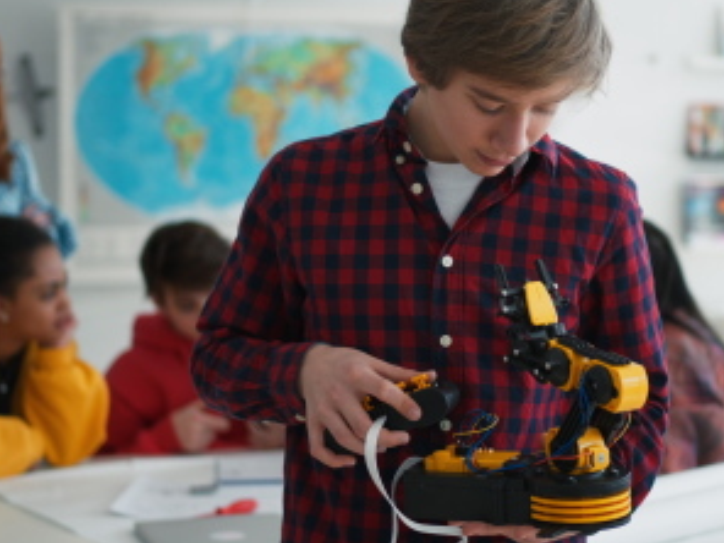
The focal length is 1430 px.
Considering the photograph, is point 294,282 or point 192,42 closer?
point 294,282

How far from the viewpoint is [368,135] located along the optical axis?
128 cm

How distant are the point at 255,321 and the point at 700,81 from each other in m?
4.93

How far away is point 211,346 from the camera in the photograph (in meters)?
1.28

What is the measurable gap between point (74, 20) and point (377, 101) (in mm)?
1209

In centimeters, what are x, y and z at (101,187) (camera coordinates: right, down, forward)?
(-101, -33, 557)

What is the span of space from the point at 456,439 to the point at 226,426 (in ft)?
5.60

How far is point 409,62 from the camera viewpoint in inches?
47.0

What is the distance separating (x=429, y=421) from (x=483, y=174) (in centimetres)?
23

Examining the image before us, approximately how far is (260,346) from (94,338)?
457 centimetres

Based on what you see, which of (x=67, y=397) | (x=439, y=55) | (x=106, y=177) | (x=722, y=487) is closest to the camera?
(x=439, y=55)

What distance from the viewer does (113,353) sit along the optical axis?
5.73m

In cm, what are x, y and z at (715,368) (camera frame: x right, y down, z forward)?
(66, 18, 266)

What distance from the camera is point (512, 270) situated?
3.99ft

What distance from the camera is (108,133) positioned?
555cm

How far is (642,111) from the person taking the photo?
232 inches

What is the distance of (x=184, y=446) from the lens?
2854 millimetres

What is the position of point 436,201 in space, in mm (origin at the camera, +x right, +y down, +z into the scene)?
(65, -61, 1248)

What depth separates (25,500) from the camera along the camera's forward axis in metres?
2.34

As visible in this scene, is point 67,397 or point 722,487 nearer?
point 722,487

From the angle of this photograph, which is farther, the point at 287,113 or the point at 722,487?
the point at 287,113

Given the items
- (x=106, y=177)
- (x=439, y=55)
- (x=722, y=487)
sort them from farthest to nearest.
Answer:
(x=106, y=177) → (x=722, y=487) → (x=439, y=55)

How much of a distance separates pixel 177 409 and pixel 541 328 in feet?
6.84
